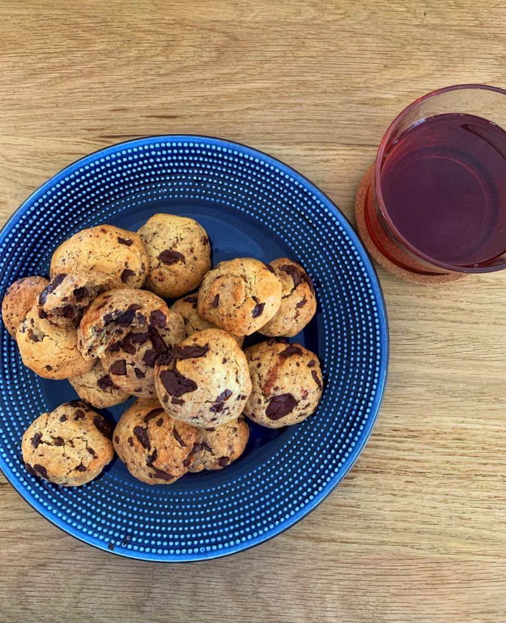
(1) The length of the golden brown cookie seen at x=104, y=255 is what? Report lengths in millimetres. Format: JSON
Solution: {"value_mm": 50}
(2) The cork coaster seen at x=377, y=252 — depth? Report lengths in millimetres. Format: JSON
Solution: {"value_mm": 406}
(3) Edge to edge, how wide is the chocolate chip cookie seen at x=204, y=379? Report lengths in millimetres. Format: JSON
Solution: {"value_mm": 49}
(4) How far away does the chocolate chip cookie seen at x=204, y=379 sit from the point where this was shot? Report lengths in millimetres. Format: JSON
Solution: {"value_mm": 333}
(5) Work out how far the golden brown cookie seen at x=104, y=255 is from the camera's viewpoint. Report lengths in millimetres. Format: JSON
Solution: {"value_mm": 359}
